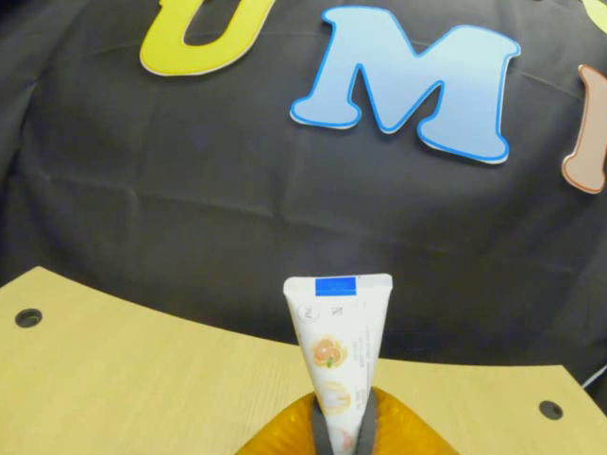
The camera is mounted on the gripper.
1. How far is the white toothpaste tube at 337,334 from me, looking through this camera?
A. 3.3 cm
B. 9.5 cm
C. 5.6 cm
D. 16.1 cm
B. 9.5 cm
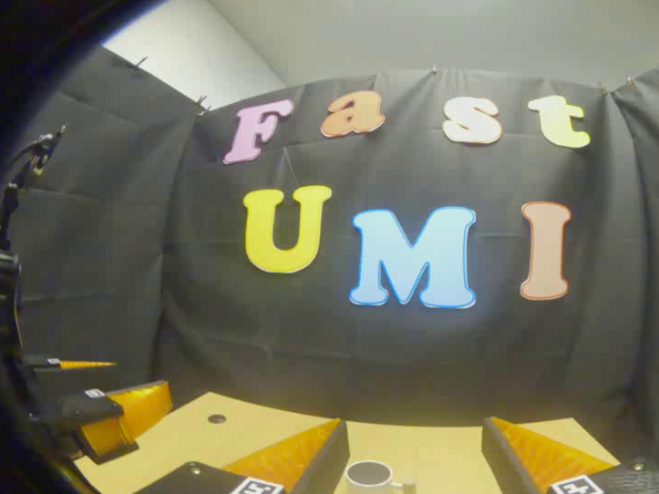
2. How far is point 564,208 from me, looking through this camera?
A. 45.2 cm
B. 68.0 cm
B. 68.0 cm
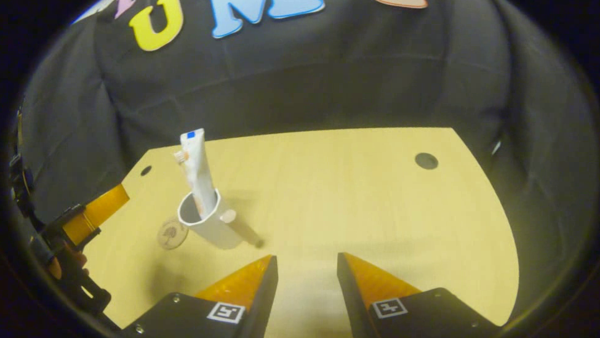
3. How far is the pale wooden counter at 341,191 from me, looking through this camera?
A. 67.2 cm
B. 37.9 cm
B. 37.9 cm
